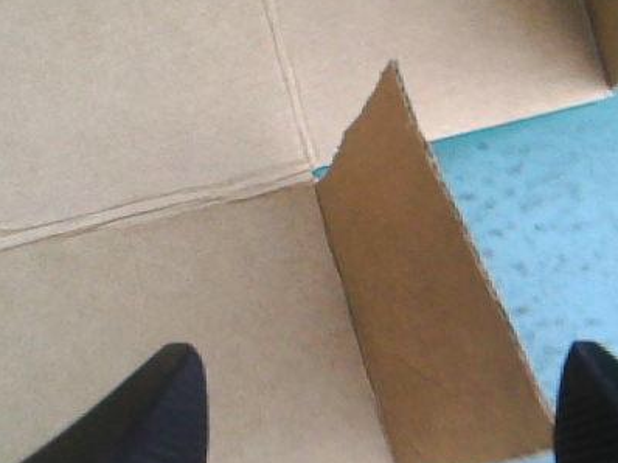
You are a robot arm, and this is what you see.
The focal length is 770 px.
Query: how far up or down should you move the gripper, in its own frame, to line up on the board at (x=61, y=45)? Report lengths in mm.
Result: You'd move 35 mm up.
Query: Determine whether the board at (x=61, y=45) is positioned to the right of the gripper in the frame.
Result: nope
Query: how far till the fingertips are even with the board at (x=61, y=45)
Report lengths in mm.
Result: Around 120 mm to go.
